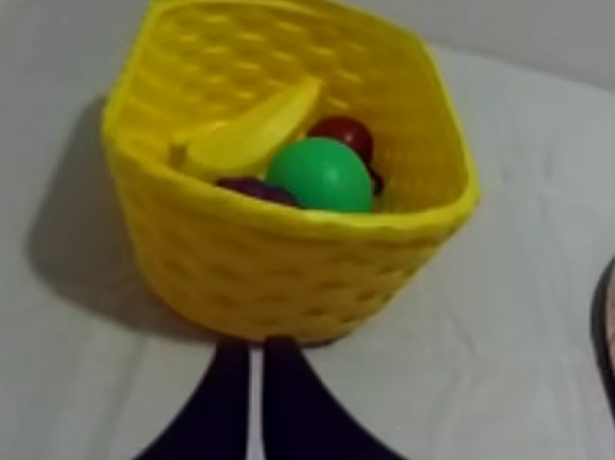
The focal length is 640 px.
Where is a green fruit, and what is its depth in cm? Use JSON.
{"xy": [317, 168], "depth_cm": 36.1}
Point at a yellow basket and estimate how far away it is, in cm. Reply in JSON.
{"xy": [262, 267], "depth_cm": 28.5}
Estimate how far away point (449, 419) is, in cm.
29.5
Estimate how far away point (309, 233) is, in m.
0.264
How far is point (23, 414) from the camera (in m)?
0.286
